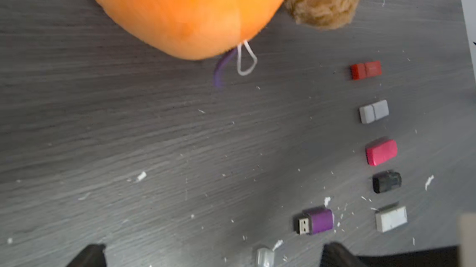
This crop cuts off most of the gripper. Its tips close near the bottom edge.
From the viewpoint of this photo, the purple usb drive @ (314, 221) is 253mm away.
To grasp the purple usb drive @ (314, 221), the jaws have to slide right.
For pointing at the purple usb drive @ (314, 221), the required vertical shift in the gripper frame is down.
